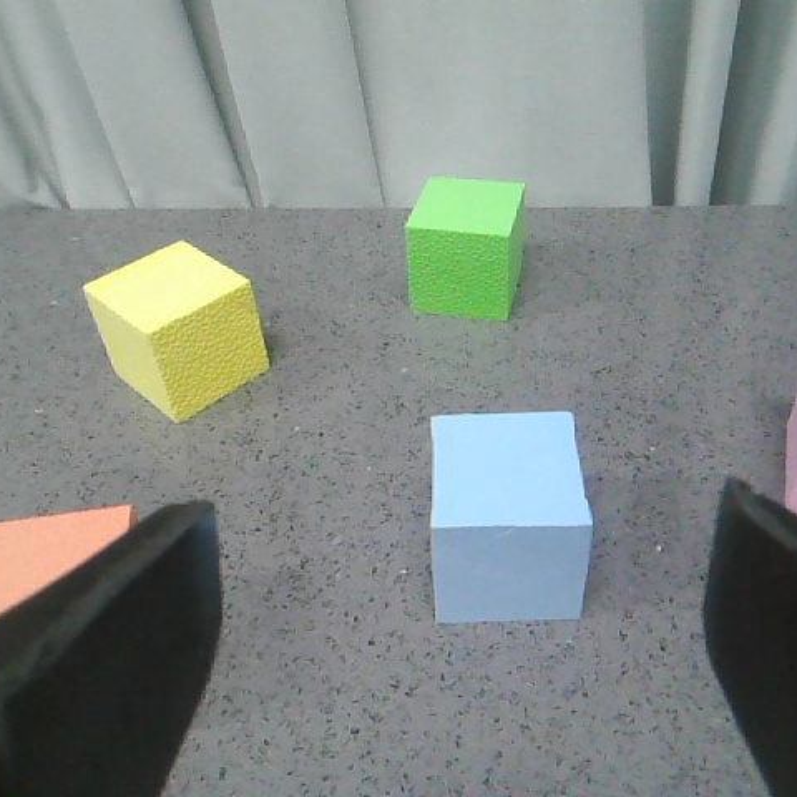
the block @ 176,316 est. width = 0.088 m
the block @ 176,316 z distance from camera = 0.398 m
